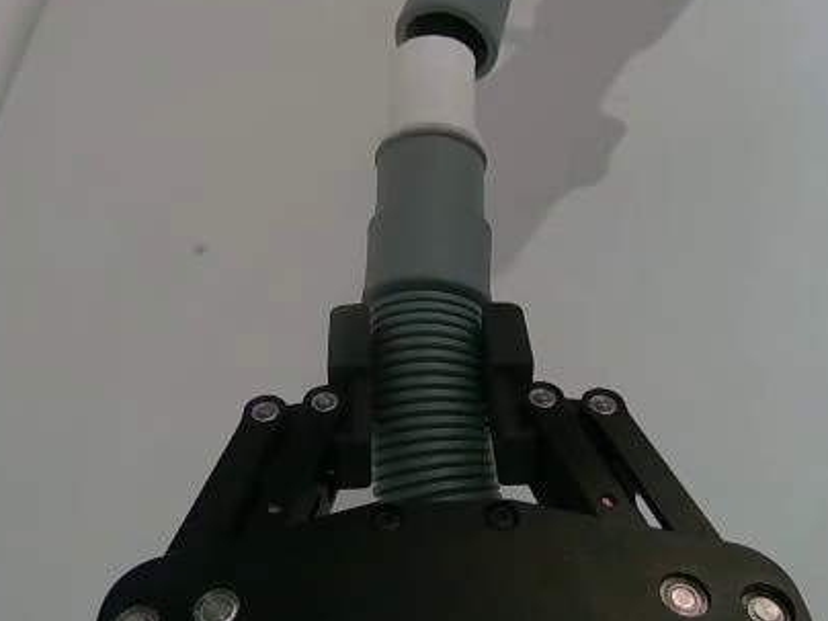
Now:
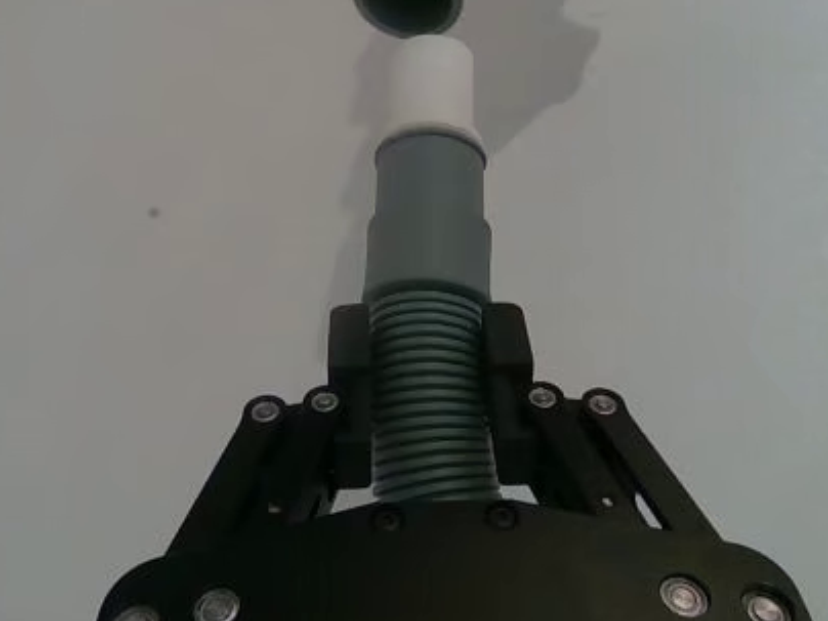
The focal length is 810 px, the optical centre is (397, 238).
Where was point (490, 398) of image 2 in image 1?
on the gripper
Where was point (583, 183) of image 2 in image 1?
[608, 258]
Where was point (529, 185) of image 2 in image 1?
[560, 258]
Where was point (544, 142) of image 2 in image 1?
[574, 219]
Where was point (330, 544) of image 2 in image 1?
on the gripper
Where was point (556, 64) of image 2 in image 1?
[587, 148]
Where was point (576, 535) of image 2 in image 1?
on the gripper
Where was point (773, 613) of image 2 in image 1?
on the gripper
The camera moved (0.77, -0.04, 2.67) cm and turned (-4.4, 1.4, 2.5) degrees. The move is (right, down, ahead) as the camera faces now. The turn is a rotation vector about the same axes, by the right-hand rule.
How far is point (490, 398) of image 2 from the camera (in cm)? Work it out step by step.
In image 1: it moves with the camera, so can't triangulate
Estimated depth ≈ 14.2 cm
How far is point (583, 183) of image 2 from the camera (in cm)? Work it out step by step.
In image 1: (608, 258)
Lens distortion: small
Without the rotation = (608, 258) rotated by (4.4, -1.4, -2.5) degrees = (587, 187)
Disparity in x = 587 - 583 = 4 px, too small to triangulate
Estimated depth ≈ 26.1 cm
